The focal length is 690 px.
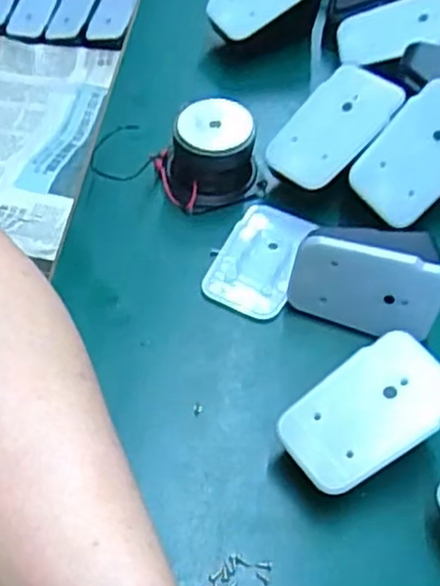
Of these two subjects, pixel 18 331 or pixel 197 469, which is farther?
pixel 197 469

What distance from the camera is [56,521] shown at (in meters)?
0.212

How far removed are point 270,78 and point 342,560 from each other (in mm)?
308

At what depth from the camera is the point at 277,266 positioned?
36.8cm

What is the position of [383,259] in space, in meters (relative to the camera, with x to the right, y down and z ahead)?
(0.071, -0.012, 0.323)

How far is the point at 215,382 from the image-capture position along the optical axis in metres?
0.329

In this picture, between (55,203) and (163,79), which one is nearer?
(163,79)

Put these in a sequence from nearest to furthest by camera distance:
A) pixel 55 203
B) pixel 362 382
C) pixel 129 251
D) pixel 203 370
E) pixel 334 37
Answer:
1. pixel 362 382
2. pixel 203 370
3. pixel 129 251
4. pixel 334 37
5. pixel 55 203

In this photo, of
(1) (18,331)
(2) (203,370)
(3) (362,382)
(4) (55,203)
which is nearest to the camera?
(1) (18,331)

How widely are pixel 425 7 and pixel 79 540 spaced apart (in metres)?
0.365

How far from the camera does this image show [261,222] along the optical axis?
0.388 m

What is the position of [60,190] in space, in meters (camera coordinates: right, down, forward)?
(-0.145, -0.090, 0.632)

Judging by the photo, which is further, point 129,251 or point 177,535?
point 129,251

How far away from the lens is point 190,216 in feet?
1.298

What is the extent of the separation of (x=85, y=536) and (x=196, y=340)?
14.8 cm

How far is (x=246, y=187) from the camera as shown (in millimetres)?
403

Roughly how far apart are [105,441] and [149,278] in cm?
13.9

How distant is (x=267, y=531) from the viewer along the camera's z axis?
11.28 inches

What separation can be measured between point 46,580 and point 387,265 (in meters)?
0.203

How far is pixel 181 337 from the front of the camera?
34.4cm

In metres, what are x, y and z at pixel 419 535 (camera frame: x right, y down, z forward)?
(0.085, 0.104, 0.291)

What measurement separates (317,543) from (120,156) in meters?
0.230

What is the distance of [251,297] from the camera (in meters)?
0.360
